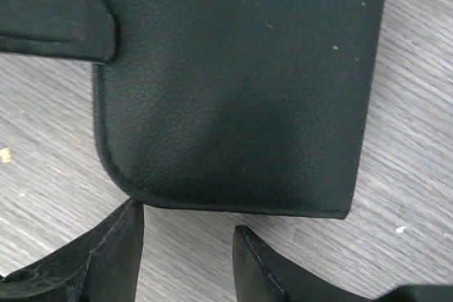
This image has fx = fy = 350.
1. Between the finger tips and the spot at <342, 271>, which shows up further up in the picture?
the finger tips
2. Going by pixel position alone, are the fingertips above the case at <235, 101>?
no
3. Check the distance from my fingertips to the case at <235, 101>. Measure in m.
0.060
